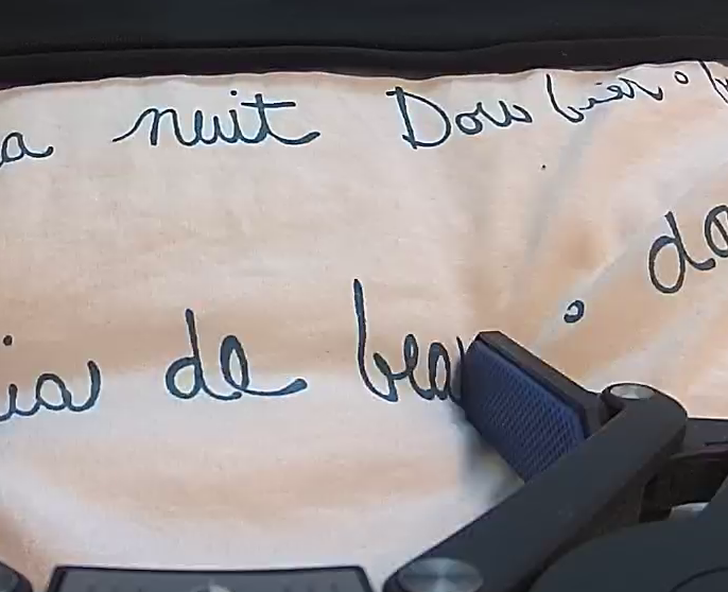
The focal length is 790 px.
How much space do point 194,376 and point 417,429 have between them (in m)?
0.03

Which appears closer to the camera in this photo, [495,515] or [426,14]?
[495,515]

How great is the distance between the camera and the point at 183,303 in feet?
0.39

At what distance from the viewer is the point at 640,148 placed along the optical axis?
147 mm

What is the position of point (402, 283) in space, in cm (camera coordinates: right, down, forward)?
(0.6, -0.2, 12.7)

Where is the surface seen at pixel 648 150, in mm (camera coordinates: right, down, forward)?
(56, -26, 147)

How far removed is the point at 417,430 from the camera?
0.12 m

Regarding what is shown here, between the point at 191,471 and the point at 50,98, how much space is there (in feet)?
0.27

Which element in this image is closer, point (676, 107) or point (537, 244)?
point (537, 244)

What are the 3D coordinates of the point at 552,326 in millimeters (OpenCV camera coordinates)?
(30, 5, 126)

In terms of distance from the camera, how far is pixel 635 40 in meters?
0.17

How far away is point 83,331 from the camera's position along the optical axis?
0.377 feet

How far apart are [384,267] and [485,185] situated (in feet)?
0.09

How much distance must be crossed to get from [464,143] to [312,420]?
0.199 feet

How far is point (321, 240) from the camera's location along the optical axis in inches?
5.05

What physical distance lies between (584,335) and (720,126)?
6.4 centimetres

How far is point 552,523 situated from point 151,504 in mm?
57

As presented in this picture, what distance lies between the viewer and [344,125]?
14.5cm

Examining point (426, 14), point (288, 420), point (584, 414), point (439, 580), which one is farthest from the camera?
point (426, 14)

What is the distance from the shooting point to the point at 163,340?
0.12m

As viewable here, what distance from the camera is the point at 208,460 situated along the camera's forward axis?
0.11 m

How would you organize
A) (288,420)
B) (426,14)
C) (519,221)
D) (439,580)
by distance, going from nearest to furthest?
1. (439,580)
2. (288,420)
3. (519,221)
4. (426,14)
